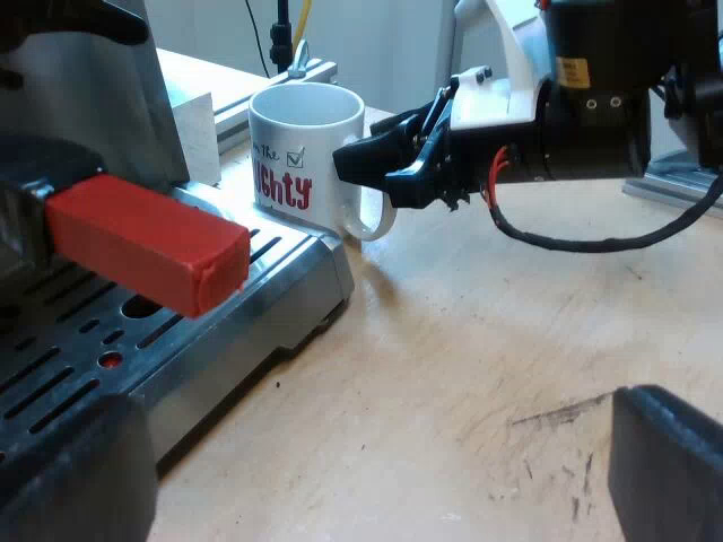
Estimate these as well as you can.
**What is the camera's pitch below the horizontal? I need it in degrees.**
36

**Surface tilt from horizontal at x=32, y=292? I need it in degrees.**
0

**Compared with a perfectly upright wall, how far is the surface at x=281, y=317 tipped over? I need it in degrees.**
10

